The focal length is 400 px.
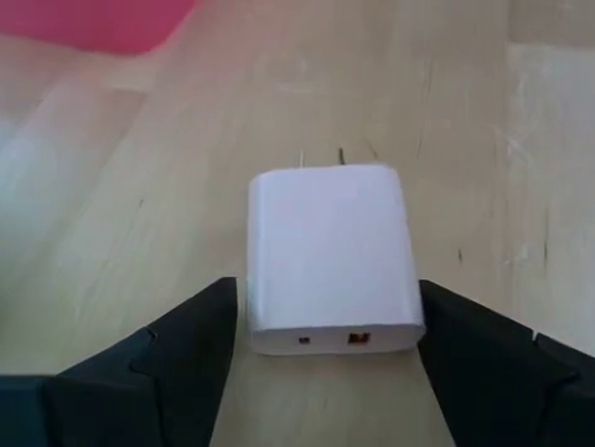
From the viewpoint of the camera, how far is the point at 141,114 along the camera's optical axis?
0.522 feet

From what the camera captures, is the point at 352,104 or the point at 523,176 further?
the point at 352,104

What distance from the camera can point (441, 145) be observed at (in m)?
0.144

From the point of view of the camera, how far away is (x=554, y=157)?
14.0 cm

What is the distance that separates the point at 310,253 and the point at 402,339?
0.030 metres

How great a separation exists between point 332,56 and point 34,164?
12.8 cm

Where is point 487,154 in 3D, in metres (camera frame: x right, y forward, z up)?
(0.065, 0.141, 0.024)

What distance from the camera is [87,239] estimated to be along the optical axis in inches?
5.07

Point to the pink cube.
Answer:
(74,15)

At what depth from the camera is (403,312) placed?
0.297 feet

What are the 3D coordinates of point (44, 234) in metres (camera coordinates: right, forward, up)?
(-0.086, 0.131, -0.004)

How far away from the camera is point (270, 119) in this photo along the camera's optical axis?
0.154 m

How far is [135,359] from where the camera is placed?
0.065 m

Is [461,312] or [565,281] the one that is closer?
[461,312]

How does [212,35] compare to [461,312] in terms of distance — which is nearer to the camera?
[461,312]

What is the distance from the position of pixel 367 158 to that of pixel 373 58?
0.179ft

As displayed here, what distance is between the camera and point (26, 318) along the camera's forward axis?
0.115 meters
